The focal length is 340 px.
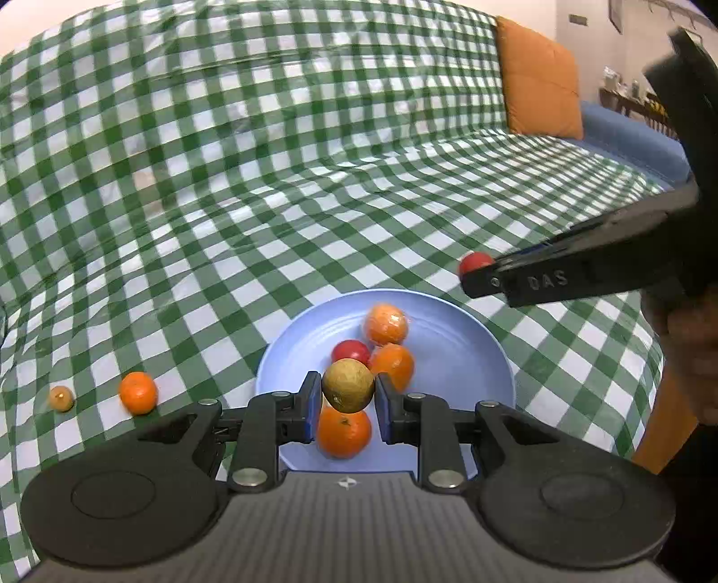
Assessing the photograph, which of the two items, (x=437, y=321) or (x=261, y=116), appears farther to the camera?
(x=261, y=116)

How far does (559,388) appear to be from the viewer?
0.243 m

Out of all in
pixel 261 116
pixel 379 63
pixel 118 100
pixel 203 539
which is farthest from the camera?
pixel 379 63

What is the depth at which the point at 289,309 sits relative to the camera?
1.093 feet

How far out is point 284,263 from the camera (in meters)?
0.387

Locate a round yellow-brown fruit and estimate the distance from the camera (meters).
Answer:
(348, 391), 0.142 meters

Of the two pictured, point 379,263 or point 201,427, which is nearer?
point 201,427

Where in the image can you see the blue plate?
(467, 359)

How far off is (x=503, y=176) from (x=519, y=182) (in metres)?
0.036

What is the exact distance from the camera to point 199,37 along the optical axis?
1.240 feet

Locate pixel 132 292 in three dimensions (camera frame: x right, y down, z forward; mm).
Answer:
(-273, -9, 355)

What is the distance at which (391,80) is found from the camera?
61.3 cm

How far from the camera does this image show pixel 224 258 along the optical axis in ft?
1.305

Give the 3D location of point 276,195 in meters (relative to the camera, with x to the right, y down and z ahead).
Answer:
(-0.118, -0.167, 0.509)

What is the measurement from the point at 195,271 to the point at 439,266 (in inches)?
11.63

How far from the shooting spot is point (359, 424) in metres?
0.208

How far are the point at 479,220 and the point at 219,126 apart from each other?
44.3 cm

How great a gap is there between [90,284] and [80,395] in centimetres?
19.9

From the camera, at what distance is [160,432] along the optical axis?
0.074 meters
